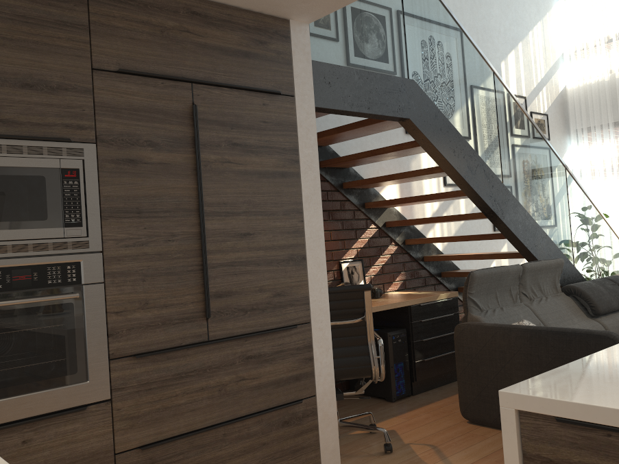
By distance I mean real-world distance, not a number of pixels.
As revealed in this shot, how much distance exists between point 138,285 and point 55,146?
0.63m

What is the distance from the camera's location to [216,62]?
2786mm

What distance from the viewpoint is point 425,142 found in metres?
4.09

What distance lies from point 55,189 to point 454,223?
4053 millimetres

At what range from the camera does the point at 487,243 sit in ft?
21.6

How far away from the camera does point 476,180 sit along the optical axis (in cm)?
438

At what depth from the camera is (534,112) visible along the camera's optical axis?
24.2 feet

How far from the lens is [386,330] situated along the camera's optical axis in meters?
4.76

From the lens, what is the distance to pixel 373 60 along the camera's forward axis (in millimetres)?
3801

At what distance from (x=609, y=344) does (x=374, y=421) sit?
1481 mm

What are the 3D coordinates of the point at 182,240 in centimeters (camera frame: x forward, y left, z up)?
(262, 55, -4)

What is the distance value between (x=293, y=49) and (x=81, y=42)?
111 centimetres

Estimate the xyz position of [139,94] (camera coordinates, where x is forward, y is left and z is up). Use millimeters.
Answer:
(2527, 709, 572)

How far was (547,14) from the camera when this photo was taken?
780 cm

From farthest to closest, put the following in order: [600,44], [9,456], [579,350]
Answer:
1. [600,44]
2. [579,350]
3. [9,456]

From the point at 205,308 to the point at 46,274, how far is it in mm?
687

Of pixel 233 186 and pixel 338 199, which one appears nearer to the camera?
pixel 233 186

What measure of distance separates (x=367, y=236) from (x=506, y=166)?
51.7 inches

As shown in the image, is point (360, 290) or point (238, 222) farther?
point (360, 290)

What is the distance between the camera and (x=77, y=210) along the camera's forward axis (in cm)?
233

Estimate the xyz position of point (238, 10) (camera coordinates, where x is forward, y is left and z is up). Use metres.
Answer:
(2.89, 0.34, 1.06)

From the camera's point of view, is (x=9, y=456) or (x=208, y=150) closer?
(x=9, y=456)

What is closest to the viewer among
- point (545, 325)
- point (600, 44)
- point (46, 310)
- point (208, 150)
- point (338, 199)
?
point (208, 150)
